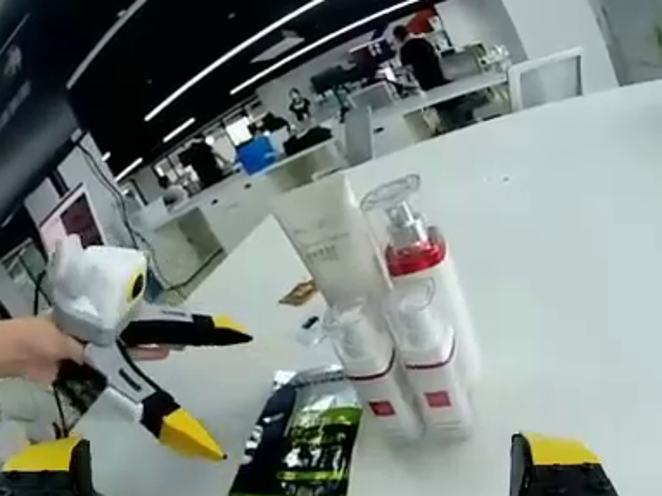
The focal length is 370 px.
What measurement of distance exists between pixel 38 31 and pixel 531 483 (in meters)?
3.638

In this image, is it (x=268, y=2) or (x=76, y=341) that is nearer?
(x=76, y=341)

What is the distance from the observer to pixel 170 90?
4616 millimetres

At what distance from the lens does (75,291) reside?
0.221m

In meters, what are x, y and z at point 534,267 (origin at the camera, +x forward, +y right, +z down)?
(0.351, 0.220, 0.016)

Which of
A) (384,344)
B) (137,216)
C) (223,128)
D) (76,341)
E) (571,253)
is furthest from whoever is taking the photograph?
(223,128)

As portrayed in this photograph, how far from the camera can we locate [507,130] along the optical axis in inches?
34.84

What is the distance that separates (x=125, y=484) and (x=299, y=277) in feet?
1.385

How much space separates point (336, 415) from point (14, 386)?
179.4 centimetres

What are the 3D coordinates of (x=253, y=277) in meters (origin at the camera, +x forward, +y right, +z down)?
(0.729, -0.157, 0.059)

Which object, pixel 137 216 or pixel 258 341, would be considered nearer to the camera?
pixel 258 341

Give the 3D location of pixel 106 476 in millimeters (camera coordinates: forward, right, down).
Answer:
(326, -277, 281)

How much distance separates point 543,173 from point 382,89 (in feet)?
10.509

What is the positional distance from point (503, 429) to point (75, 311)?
1.065 feet

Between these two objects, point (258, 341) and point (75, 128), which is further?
point (75, 128)

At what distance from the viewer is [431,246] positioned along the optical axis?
0.215 meters

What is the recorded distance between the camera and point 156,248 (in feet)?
11.813

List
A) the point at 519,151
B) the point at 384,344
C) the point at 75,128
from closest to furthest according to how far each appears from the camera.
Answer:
1. the point at 384,344
2. the point at 75,128
3. the point at 519,151

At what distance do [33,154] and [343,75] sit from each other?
5.102 m

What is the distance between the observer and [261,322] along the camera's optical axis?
53.1cm

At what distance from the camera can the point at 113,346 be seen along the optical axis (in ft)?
0.806

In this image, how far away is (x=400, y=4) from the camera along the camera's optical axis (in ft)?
15.786

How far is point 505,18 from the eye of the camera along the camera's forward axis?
2.144m
